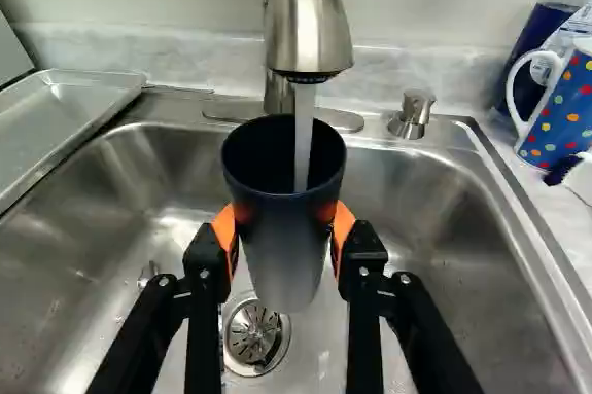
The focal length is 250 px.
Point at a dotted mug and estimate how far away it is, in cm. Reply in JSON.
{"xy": [562, 127], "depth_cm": 28.1}
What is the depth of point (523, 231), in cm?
25.8
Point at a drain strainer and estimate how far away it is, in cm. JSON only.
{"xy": [255, 332], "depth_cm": 38.0}
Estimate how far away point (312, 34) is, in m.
0.13
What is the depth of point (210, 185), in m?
0.45
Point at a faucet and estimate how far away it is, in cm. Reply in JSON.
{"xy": [308, 45], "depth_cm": 12.7}
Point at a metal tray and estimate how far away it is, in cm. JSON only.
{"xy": [1, 145], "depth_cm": 34.3}
